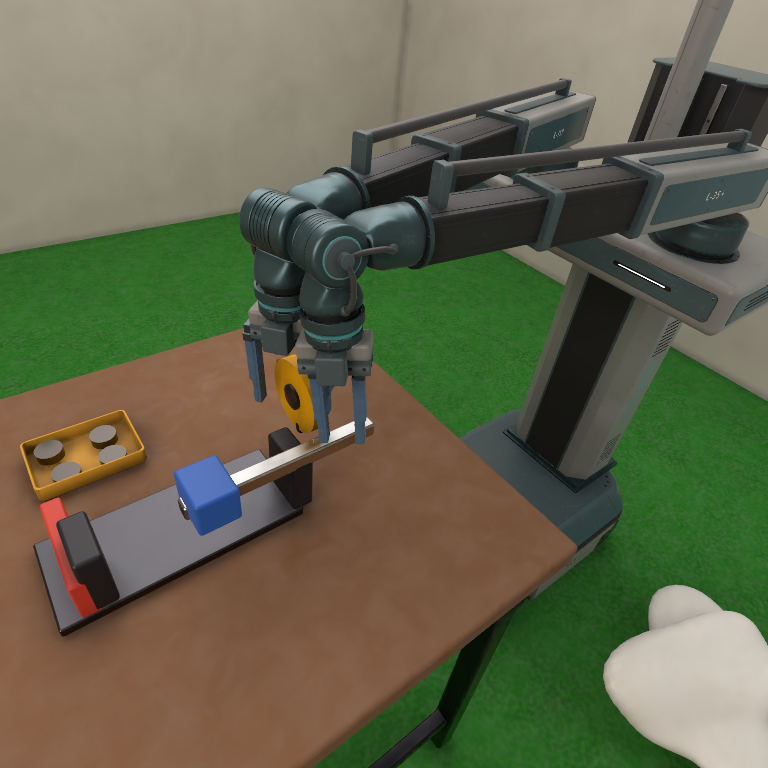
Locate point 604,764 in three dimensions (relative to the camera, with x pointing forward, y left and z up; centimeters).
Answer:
(123.2, -50.6, -87.2)

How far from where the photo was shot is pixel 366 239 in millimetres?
517

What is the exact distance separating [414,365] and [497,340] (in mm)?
470

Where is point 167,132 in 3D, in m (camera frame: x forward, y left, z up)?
(2.847, 1.147, 1.332)

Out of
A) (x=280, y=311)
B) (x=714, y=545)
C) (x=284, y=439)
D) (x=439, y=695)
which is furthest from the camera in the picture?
(x=714, y=545)

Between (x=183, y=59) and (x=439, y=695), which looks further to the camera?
(x=183, y=59)

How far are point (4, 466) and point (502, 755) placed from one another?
1.19 m

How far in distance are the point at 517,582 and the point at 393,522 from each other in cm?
17.7

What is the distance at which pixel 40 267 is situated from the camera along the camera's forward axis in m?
2.64

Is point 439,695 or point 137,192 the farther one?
point 137,192

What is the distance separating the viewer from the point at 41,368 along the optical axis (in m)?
2.08

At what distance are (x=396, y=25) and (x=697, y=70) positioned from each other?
2.94 meters

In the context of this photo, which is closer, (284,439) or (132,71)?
(284,439)

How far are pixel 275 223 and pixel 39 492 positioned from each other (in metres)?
0.48

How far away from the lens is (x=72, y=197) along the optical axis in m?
2.75

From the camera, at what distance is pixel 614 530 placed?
1744 millimetres

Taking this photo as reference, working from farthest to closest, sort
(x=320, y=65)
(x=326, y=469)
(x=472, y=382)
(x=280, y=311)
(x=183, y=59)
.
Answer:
(x=320, y=65)
(x=183, y=59)
(x=472, y=382)
(x=326, y=469)
(x=280, y=311)

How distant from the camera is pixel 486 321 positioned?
8.679ft

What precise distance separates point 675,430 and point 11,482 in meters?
2.20

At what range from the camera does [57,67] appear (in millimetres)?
2422

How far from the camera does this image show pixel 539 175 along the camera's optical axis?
665 millimetres

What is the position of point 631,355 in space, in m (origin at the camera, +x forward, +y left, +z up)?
(1.249, -0.575, 0.066)

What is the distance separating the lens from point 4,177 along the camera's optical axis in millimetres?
2531
